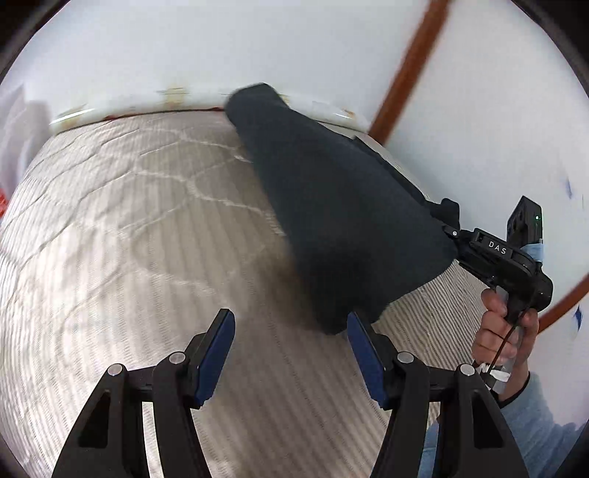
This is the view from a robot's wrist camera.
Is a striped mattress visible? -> Yep
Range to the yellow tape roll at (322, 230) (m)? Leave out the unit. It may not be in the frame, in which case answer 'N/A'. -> N/A
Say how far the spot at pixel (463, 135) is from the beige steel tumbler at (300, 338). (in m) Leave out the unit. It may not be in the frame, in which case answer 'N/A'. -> N/A
